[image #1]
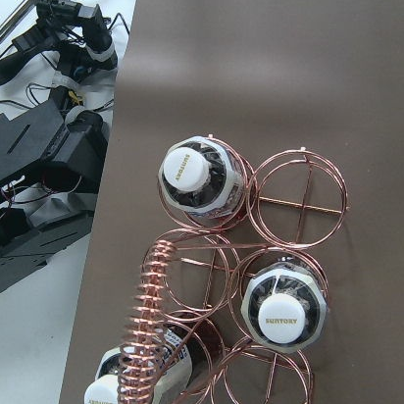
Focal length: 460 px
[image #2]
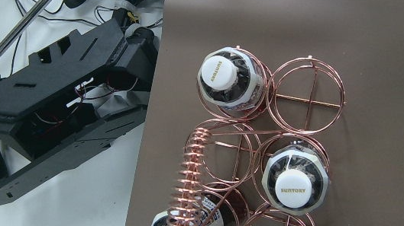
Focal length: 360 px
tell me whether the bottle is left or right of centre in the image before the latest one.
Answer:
Right.
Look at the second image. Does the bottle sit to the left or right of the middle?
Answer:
Right.
